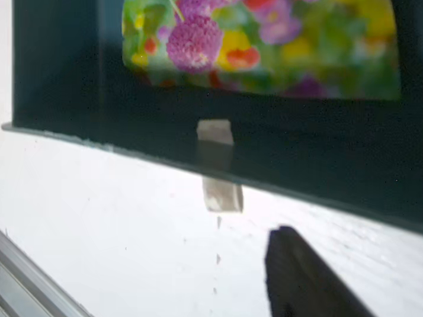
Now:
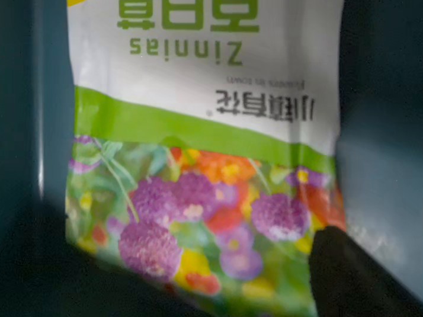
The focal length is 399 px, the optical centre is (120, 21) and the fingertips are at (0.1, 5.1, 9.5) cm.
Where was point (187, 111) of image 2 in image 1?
out of view
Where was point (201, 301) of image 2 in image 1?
[244, 80]
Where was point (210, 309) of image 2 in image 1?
[253, 86]
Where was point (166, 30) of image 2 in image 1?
out of view
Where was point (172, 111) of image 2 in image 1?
out of view
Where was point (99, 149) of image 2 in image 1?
out of view
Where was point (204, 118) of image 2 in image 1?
out of view
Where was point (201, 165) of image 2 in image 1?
out of view
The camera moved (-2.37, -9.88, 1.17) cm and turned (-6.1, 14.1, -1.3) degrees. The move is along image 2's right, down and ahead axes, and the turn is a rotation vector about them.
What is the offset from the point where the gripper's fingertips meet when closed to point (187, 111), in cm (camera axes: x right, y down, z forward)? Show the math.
Same point in image 1: out of view, so can't triangulate
Depth ~ 15.9 cm
Right of the camera ~ 2.7 cm
Down from the camera ~ 3.4 cm
Offset = (right, down, depth) - fingertips = (2.7, 3.4, 15.9) - (0.1, 5.1, 9.5) = (2.6, -1.7, 6.4) cm
If I closed now, would that point be between the fingertips? no
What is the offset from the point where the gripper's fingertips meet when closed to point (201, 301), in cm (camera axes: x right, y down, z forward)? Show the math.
Same point in image 1: (244, 80)
Lens distortion: small
Corrected for the turn = (244, 80) rotated by (6.1, -14.1, 1.3) degrees = (140, 37)
Parallax in y = 37 - 301 = -264 px
Pixels from centre = 37 - 21 = 16 px
Depth = (focal length * move down - pixels from centre * move ahead) / parallax = (399 * (-9.88) - 16 * 1.17) / (-264) = (-3942.12 - 18.72) / (-264) = -3960.84 / (-264) = 15.0 cm
Right of the camera ~ 3.0 cm
Down from the camera ~ 9.8 cm
Offset = (right, down, depth) - fingertips = (3.0, 9.8, 15.0) - (0.1, 5.1, 9.5) = (2.9, 4.7, 5.5) cm
If I closed now, would that point be between the fingertips? no
